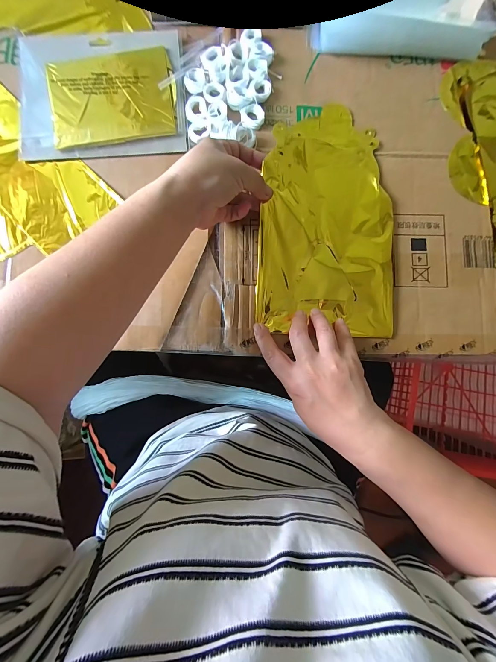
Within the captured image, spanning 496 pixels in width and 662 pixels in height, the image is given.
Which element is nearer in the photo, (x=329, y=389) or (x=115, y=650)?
(x=115, y=650)

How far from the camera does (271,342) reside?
295 mm

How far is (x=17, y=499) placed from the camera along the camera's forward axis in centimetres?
14.5

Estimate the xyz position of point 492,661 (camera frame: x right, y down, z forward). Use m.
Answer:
(0.145, 0.196, 0.161)

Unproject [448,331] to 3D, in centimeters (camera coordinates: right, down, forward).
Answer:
(23.7, 0.1, 32.1)

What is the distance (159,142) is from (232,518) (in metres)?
0.406

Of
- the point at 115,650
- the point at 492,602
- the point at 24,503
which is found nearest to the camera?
the point at 115,650

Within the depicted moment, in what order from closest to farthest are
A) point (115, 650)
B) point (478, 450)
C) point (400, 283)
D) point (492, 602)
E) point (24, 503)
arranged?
point (115, 650)
point (24, 503)
point (492, 602)
point (400, 283)
point (478, 450)

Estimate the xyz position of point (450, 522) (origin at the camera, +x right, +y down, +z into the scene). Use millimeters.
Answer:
(175, 165, 235)

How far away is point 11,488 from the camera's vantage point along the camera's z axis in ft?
0.471

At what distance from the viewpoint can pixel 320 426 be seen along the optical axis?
0.258 meters

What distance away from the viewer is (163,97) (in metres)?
0.336

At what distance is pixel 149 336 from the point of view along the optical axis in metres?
0.310

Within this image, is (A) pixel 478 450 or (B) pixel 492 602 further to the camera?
(A) pixel 478 450

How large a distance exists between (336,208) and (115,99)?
0.301 metres

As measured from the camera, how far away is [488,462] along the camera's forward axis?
687 millimetres

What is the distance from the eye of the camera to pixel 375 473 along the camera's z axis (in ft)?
0.809

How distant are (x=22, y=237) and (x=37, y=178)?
0.252 ft

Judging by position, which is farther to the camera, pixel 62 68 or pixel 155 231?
pixel 62 68

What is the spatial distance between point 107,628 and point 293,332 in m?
0.230

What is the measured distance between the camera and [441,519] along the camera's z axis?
237mm

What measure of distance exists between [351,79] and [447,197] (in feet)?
0.649
